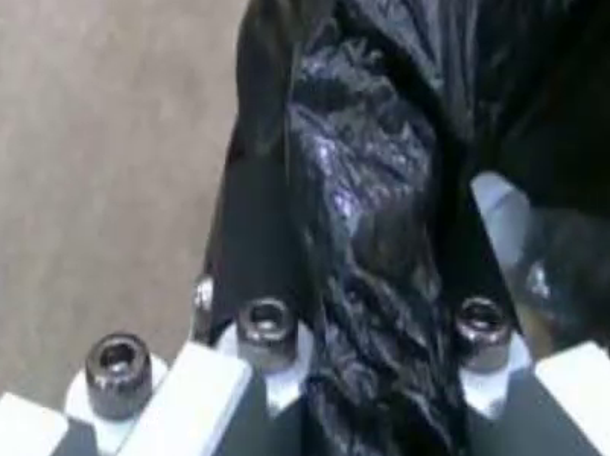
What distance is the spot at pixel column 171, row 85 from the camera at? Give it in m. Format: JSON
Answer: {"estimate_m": 0.498}
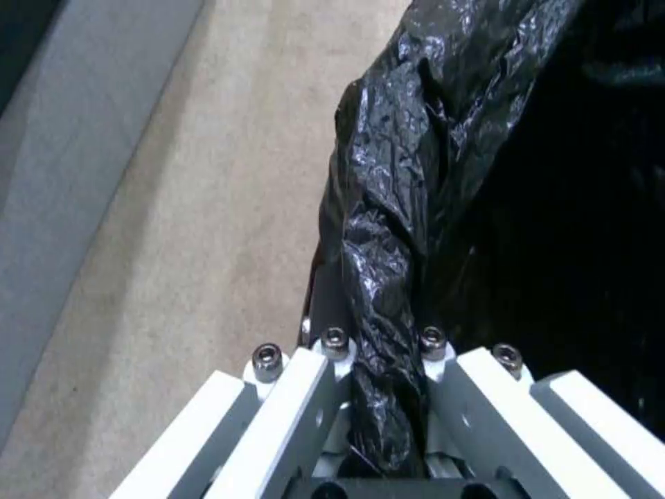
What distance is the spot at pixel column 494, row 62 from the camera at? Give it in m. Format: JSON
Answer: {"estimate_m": 0.114}
